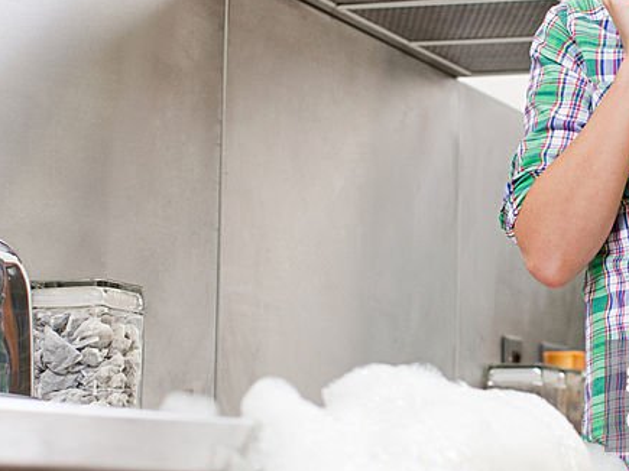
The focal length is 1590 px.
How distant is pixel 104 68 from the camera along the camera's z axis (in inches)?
75.9

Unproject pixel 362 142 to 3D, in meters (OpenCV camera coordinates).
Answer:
(0.08, -0.15, 2.54)

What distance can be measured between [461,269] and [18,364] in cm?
157

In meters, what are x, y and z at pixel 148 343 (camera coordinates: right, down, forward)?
(-0.21, 0.13, 2.01)

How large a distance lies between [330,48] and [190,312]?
562mm

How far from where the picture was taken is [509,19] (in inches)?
94.0

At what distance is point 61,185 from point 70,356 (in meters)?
0.30

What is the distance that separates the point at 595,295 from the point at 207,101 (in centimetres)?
103

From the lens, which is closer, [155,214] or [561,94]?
[561,94]

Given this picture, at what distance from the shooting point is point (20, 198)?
5.82ft

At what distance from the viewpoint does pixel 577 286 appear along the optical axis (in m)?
3.24

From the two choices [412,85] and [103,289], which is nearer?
[103,289]

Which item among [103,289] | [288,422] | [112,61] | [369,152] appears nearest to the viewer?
[288,422]

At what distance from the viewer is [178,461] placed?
765 mm

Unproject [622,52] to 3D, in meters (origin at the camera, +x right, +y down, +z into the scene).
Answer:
(0.24, -0.15, 1.24)

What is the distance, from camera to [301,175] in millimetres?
2385

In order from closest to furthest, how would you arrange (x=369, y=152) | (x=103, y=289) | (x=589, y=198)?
(x=589, y=198) < (x=103, y=289) < (x=369, y=152)

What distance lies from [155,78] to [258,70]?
26 cm

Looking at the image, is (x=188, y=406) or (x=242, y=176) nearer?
(x=188, y=406)

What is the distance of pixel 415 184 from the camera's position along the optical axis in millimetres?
2699

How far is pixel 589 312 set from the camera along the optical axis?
4.07 ft

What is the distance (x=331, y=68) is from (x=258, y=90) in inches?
8.8

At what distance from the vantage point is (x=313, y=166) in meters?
2.42
